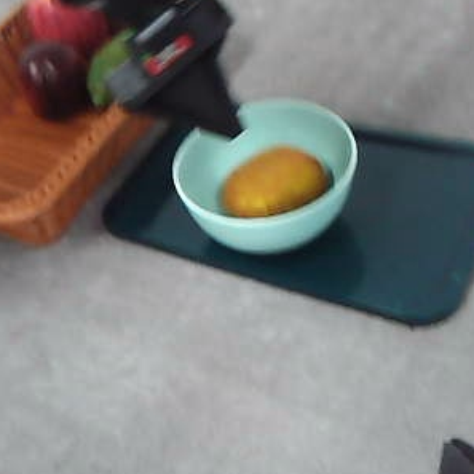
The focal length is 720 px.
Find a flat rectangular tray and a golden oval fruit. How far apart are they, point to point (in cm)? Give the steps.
Flat rectangular tray: at (418, 230), depth ≈ 47.7 cm
Golden oval fruit: at (276, 182), depth ≈ 47.4 cm
Offset across the image ≈ 9.9 cm
Depth offset = 47.7 − 47.4 = 0.3 cm
Straight-line distance = √(offset across the image² + depth offset²) = √(9.9² + 0.3²) = 9.9 cm
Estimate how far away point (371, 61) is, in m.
0.605
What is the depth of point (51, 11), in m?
0.625
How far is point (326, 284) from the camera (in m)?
0.465
